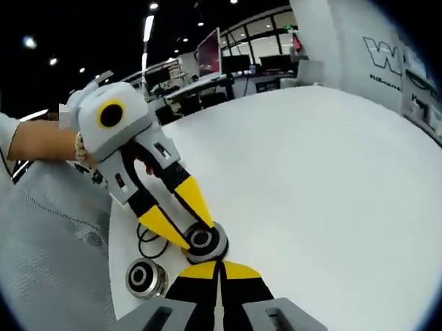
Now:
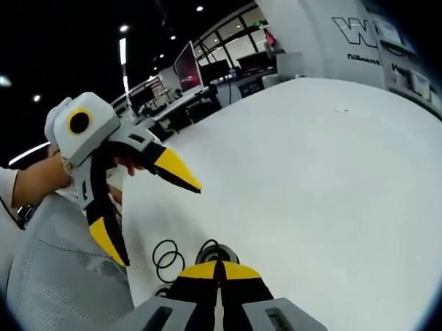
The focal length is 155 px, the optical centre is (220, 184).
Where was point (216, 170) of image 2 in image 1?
[218, 155]
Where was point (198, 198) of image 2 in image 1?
hidden
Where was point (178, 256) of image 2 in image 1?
hidden
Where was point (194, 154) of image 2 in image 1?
[199, 137]
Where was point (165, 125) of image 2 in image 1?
[175, 109]
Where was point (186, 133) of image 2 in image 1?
[194, 117]
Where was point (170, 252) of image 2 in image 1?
hidden
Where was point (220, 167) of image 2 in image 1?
[223, 152]
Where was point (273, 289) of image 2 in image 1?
hidden
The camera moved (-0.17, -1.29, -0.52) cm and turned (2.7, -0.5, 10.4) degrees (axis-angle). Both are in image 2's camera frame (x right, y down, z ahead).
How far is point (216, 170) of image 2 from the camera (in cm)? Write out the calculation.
Same point in image 1: (218, 155)
Lens distortion: small
Without the rotation = (218, 155) rotated by (-2.7, 0.5, -10.4) degrees = (215, 163)
Shift in y = 163 - 170 = -7 px, too small to triangulate
Depth ≈ 27.5 cm
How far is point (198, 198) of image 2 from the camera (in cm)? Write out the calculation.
Same point in image 1: hidden, so can't triangulate
Depth ≈ 23.9 cm
